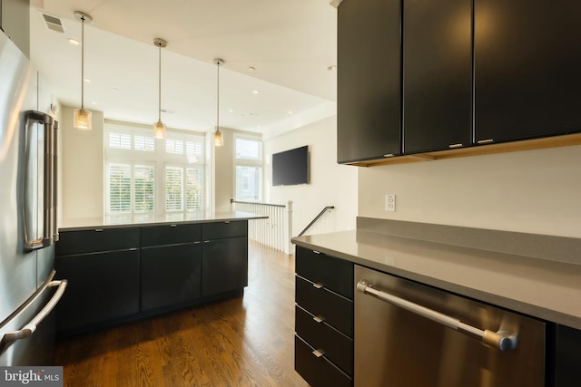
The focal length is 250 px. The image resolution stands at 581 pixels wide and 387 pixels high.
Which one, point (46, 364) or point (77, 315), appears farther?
point (77, 315)

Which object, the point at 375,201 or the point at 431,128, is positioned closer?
the point at 431,128

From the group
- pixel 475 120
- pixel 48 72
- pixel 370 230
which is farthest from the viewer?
pixel 48 72

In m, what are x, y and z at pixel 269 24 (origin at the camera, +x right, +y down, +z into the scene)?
(-0.17, -1.38, 2.08)

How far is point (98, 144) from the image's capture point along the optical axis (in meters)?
5.79

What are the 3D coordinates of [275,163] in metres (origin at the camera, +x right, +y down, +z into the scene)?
(-0.38, -0.77, 6.51)

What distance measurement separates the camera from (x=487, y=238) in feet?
4.37

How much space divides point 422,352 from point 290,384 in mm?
1069

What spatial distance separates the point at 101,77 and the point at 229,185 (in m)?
3.76

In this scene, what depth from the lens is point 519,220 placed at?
4.10 feet

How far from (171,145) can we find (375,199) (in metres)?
6.74

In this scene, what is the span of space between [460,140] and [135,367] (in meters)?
2.52

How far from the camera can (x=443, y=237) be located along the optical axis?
1.51m

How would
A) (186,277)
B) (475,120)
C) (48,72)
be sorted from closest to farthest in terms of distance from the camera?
(475,120)
(186,277)
(48,72)

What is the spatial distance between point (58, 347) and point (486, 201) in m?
3.20

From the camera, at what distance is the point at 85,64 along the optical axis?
3.48 meters

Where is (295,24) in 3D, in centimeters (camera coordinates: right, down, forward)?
(4, -138, 207)

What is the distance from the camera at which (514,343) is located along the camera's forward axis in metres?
0.75

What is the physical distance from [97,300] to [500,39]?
321 cm

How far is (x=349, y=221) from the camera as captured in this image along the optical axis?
451 cm

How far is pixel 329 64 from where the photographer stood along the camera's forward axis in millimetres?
2699

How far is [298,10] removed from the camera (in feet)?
6.27

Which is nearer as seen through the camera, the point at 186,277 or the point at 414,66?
the point at 414,66
